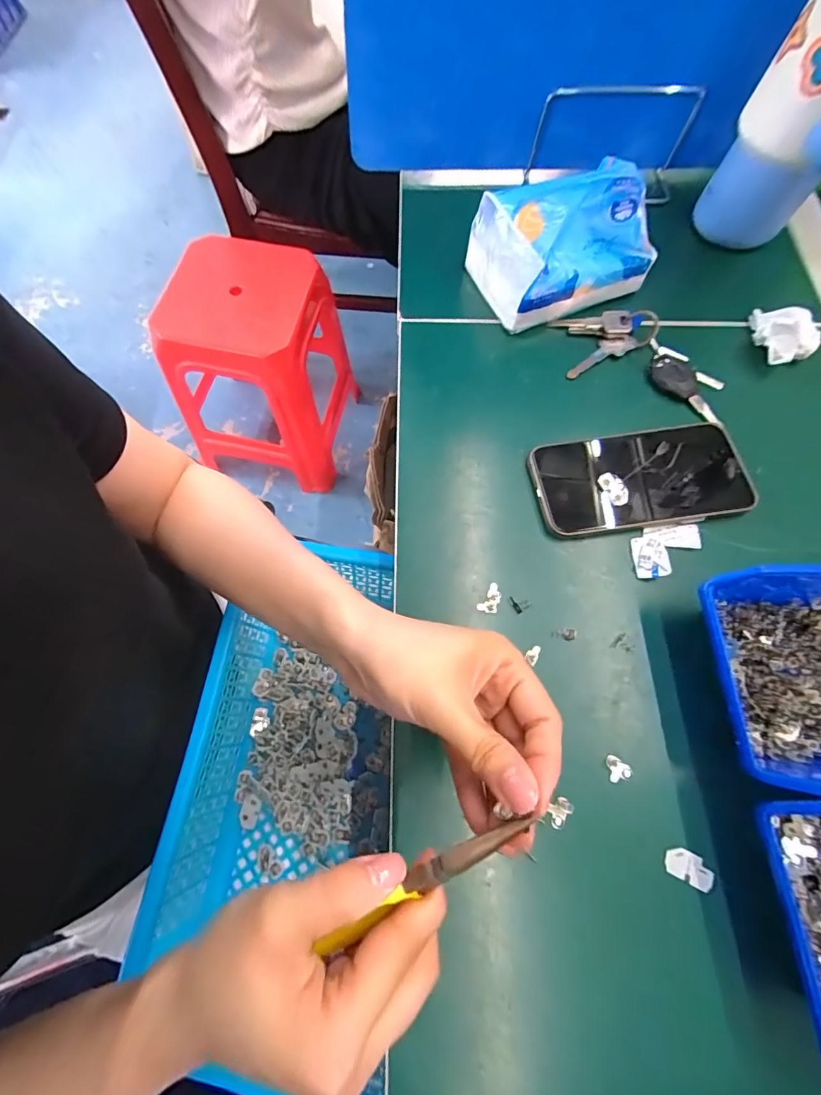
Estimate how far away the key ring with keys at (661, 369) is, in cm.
39.9
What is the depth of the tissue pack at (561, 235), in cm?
40.1
